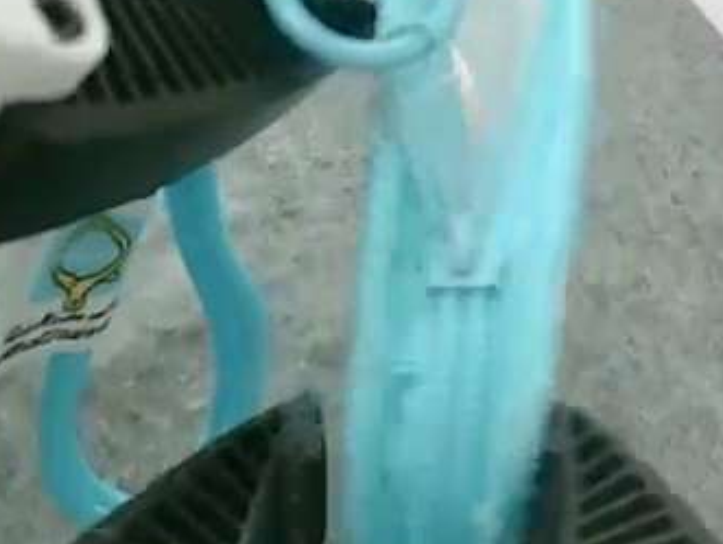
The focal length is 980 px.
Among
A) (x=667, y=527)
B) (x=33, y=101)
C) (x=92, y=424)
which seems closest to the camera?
(x=33, y=101)

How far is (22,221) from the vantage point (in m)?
0.095

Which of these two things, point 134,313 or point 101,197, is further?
point 134,313

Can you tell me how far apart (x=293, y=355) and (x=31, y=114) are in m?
0.225

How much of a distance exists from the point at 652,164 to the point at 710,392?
0.105 meters

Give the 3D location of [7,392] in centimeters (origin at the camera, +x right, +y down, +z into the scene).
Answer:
(-9.5, 3.2, 27.2)

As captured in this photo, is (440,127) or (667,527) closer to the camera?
(667,527)

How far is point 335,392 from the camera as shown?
30.4 centimetres

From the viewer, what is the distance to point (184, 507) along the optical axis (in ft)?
0.341

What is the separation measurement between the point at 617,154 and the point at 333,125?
12.6 cm

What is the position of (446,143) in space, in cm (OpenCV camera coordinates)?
(1.2, -1.8, 13.3)

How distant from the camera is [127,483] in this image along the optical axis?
268 mm

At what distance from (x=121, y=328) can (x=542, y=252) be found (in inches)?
7.35

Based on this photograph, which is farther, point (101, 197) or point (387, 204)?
point (387, 204)

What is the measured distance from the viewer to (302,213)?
334mm

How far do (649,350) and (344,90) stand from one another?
0.150 m

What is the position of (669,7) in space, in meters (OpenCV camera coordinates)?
(0.149, -0.128, 0.468)

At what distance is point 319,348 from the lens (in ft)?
1.017

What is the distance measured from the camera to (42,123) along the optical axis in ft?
0.278

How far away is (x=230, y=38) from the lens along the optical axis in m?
0.111

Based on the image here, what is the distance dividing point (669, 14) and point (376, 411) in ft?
1.287

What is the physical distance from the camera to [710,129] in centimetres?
43.3

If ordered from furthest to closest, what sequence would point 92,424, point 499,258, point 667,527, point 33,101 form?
point 92,424 > point 499,258 > point 667,527 > point 33,101
